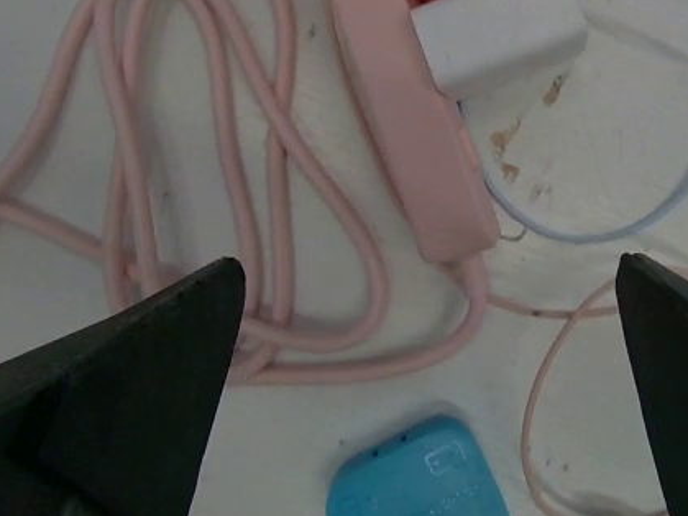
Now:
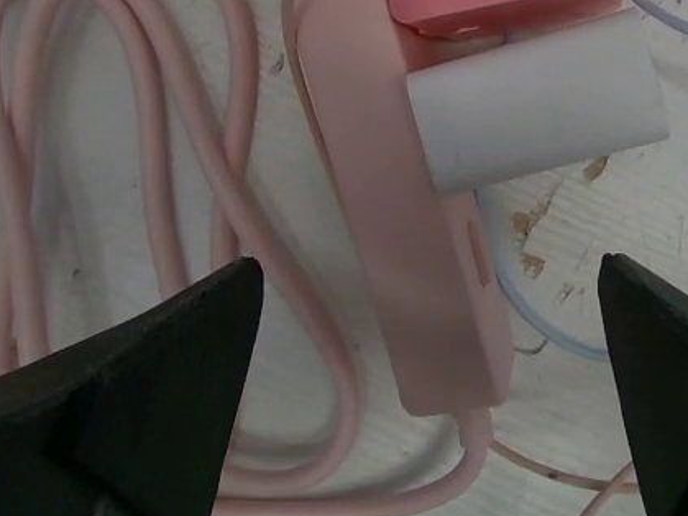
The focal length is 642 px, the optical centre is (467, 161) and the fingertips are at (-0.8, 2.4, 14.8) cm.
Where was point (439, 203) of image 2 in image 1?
[438, 100]
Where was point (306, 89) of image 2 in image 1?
[336, 35]
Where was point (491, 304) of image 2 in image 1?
[481, 186]
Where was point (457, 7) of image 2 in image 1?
out of view
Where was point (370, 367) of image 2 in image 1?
[392, 256]
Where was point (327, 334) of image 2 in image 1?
[359, 228]
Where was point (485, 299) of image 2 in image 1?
[474, 179]
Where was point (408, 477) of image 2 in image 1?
[427, 335]
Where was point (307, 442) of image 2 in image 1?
[348, 318]
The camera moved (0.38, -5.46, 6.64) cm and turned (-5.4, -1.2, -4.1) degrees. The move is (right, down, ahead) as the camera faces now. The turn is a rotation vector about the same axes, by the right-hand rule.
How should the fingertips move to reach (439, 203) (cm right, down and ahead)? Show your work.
Same point in image 1: (438, 100)
Lens distortion: small
Without the rotation = (438, 100) rotated by (5.4, 1.2, 4.1) degrees = (458, 37)
Parallax in y = 37 - 203 = -166 px
Pixels from centre = 37 - 161 = -124 px
Depth = (focal length * move down - pixels from centre * move ahead) / parallax = (642 * (-5.46) - (-124) * 6.64) / (-166) = (-3505.32 - (-823.36)) / (-166) = -2681.96 / (-166) = 16.2 cm
Right of the camera = (x - centre x) * depth / focal length = (439 - 467) * 16.2 / 642 = -0.7 cm
Down from the camera = (y - centre y) * depth / focal length = (203 - 161) * 16.2 / 642 = 1.1 cm
Offset = (right, down, depth) - fingertips = (-0.7, 1.1, 16.2) - (-0.8, 2.4, 14.8) = (0.1, -1.3, 1.4) cm
Would closing now pinch that exact spot? no
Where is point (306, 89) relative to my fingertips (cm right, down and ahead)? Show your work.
Same point in image 1: (336, 35)
Lens distortion: small
Without the rotation = (336, 35) rotated by (5.4, 1.2, 4.1) degrees = (359, -37)
Parallax in y = -37 - 89 = -126 px
Pixels from centre = -37 - 161 = -198 px
Depth = (focal length * move down - pixels from centre * move ahead) / parallax = (642 * (-5.46) - (-198) * 6.64) / (-126) = (-3505.32 - (-1314.72)) / (-126) = -2190.6 / (-126) = 17.4 cm
Right of the camera = (x - centre x) * depth / focal length = (306 - 467) * 17.4 / 642 = -4.4 cm
Down from the camera = (y - centre y) * depth / focal length = (89 - 161) * 17.4 / 642 = -2.0 cm
Offset = (right, down, depth) - fingertips = (-4.4, -2.0, 17.4) - (-0.8, 2.4, 14.8) = (-3.6, -4.4, 2.6) cm
Would closing now pinch that exact spot? no
